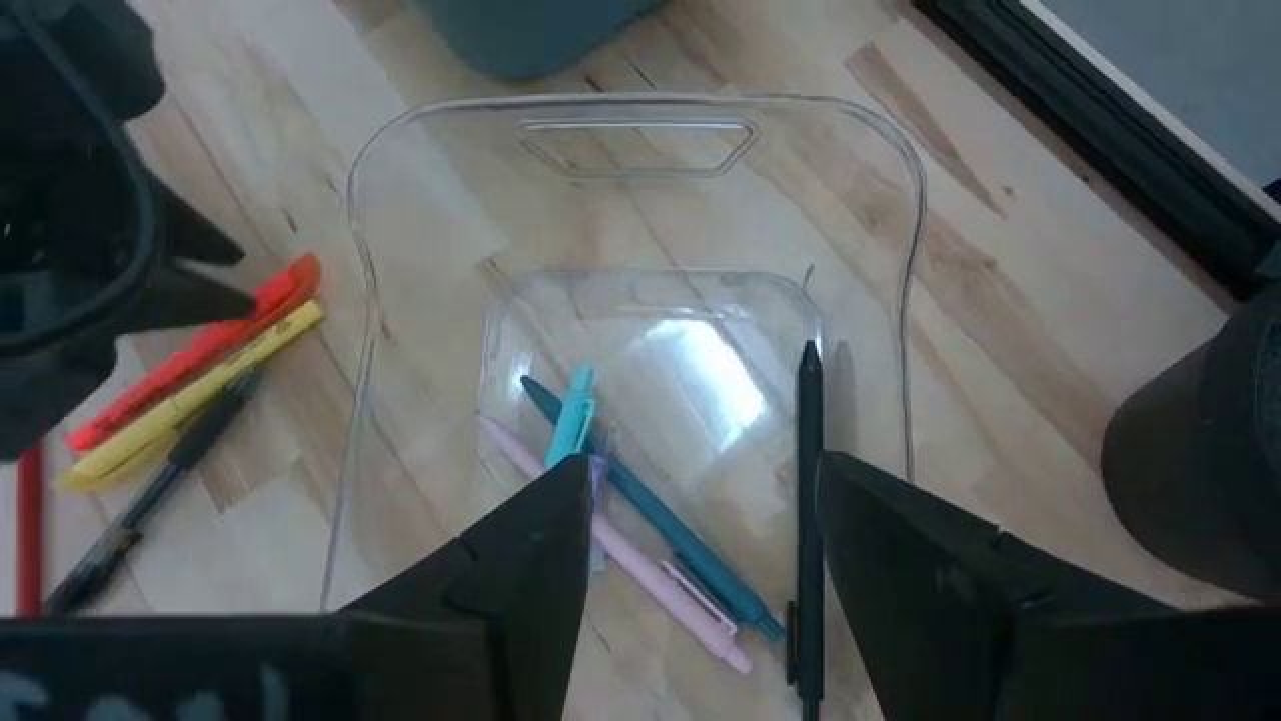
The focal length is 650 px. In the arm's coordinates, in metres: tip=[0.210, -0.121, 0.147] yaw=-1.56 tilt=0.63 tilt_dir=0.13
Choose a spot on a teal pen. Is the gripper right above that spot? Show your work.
Teal pen: at (581, 407)
Spot straight below the gripper: (704, 515)
Error right in the picture ≈ -0.048 m
Error up in the picture ≈ 0.041 m
Picture right, in the arm's axes = (cos(yaw), sin(yaw)) = (cos(-1.56), sin(-1.56)) = (0.011, -1.000)
Picture up, in the arm's axes = (-sin(yaw), cos(yaw)) = (1.000, 0.011)
Move = error right · picture right + error up · picture up = -0.048 · (0.011, -1.000) + 0.041 · (1.000, 0.011) = (0.040, 0.048) m
Target = tip + move = (0.210, -0.121) + (0.040, 0.048) = (0.250, -0.073) m
Distance to move = √(0.040² + 0.048²) = 0.062 m
Lined up (within 0.02 m)? 0.062 ≥ 0.02, so no
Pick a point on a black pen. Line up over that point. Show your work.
Black pen: at (87, 581)
Spot straight below the gripper: (704, 515)
Error right in the picture ≈ -0.265 m
Error up in the picture ≈ -0.028 m
Picture right, in the arm's axes = (cos(yaw), sin(yaw)) = (cos(-1.56), sin(-1.56)) = (0.011, -1.000)
Picture up, in the arm's axes = (-sin(yaw), cos(yaw)) = (1.000, 0.011)
Move = error right · picture right + error up · picture up = -0.265 · (0.011, -1.000) + (-0.028) · (1.000, 0.011) = (-0.031, 0.265) m
Target = tip + move = (0.210, -0.121) + (-0.031, 0.265) = (0.179, 0.144) m
Distance to move = √((-0.031)² + 0.265²) = 0.267 m
Lined up before the move (within 0.02 m)? 0.267 ≥ 0.02, so no
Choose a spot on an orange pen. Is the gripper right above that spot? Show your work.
Orange pen: at (287, 291)
Spot straight below the gripper: (704, 515)
Error right in the picture ≈ -0.194 m
Error up in the picture ≈ 0.103 m
Picture right, in the arm's axes = (cos(yaw), sin(yaw)) = (cos(-1.56), sin(-1.56)) = (0.011, -1.000)
Picture up, in the arm's axes = (-sin(yaw), cos(yaw)) = (1.000, 0.011)
Move = error right · picture right + error up · picture up = -0.194 · (0.011, -1.000) + 0.103 · (1.000, 0.011) = (0.101, 0.195) m
Target = tip + move = (0.210, -0.121) + (0.101, 0.195) = (0.311, 0.074) m
Distance to move = √(0.101² + 0.195²) = 0.220 m
Lined up (within 0.02 m)? 0.220 ≥ 0.02, so no
